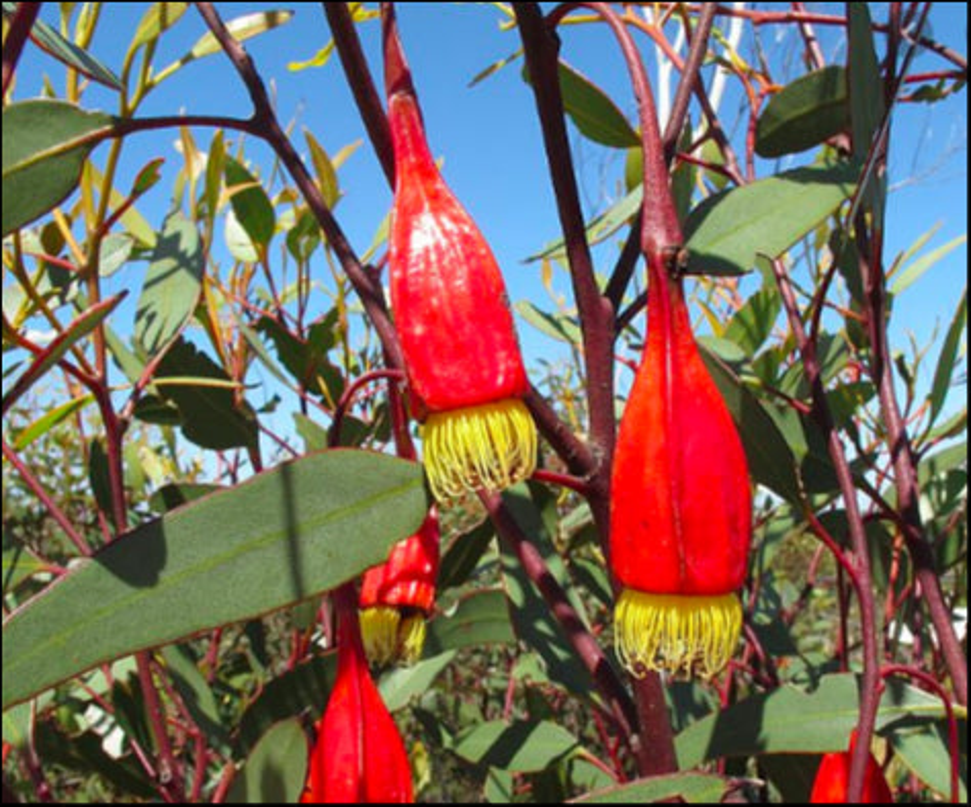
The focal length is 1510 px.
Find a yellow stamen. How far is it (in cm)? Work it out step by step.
Location: (677, 631)
Opposite edges: (615, 631), (740, 631)
Size in pixels = 740 - 615 = 125 px
True size ~ 1.8 cm
Depth = focal length * true size / size in pixels = 1510 * 1.8 / 125 = 21.7 cm
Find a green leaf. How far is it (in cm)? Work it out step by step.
Location: (799, 719)
Opposite edges: (677, 742), (937, 699)
Size in pixels = sqrt((937 - 677)**2 + (742 - 699)**2) = 264 px
True size ~ 4.9 cm
Depth = focal length * true size / size in pixels = 1510 * 4.9 / 264 = 28.0 cm
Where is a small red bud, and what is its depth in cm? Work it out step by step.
Location: (357, 736)
Opposite edges: (347, 609), (361, 803)
Size in pixels = sqrt((361 - 347)**2 + (803 - 609)**2) = 195 px
True size ~ 3.0 cm
Depth = focal length * true size / size in pixels = 1510 * 3.0 / 195 = 23.2 cm
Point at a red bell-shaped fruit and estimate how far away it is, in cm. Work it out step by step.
Location: (451, 316)
Opposite edges: (386, 17), (488, 488)
Size in pixels = sqrt((488 - 386)**2 + (488 - 17)**2) = 482 px
True size ~ 6.9 cm
Depth = focal length * true size / size in pixels = 1510 * 6.9 / 482 = 21.6 cm
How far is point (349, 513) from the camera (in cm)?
22.2
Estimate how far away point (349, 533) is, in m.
0.220
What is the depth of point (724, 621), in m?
0.221
